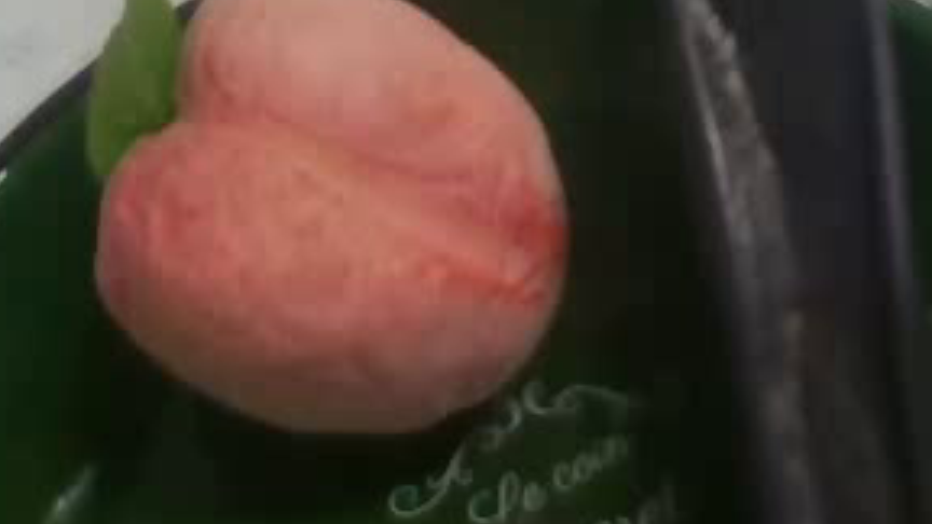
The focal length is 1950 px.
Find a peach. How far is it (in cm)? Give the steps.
Pixel: (338, 244)
Edge pixels: (242, 413), (446, 30)
Size in the image = √((446 − 242)² + (413 − 30)²) = 434 px
Actual size ≈ 6.8 cm
Depth = focal length × actual size ÷ size in the image = 1950 × 6.8 ÷ 434 = 30.6 cm
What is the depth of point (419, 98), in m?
0.303
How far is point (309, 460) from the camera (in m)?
0.323
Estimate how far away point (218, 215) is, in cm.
28.7
